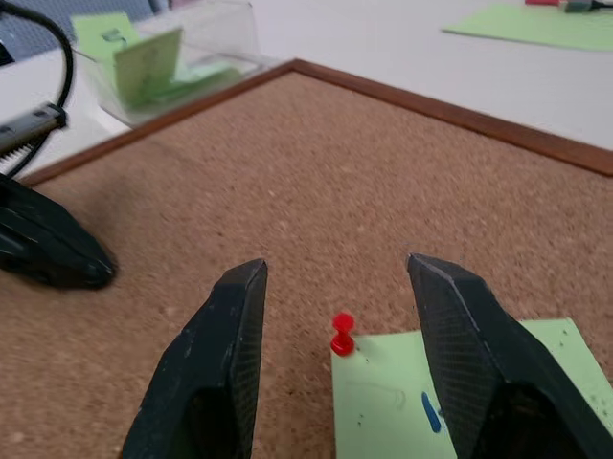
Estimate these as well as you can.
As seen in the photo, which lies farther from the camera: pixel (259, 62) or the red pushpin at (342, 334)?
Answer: pixel (259, 62)
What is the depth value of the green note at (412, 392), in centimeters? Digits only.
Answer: 11.1
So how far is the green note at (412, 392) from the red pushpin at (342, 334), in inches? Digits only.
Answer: 1.0
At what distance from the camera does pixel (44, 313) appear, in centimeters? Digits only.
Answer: 15.5
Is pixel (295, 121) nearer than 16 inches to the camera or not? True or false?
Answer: true
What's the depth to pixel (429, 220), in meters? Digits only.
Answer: 0.162
